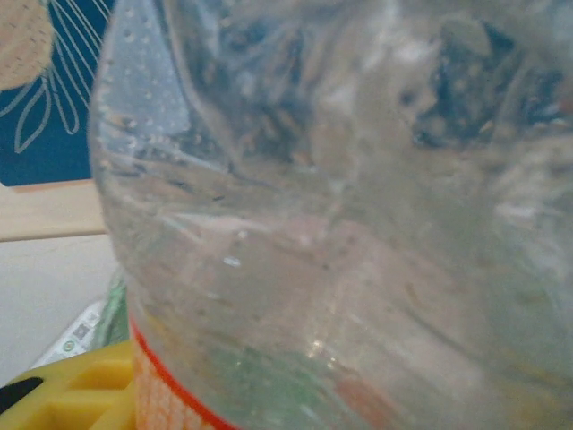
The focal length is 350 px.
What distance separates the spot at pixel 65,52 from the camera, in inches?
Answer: I'd estimate 12.5 in.
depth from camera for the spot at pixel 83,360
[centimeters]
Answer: It's about 7.0 cm away.
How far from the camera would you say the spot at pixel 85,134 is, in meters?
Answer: Approximately 0.402 m.
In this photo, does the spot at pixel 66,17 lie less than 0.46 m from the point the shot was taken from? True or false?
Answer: True
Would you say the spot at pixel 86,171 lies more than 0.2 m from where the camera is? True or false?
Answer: True
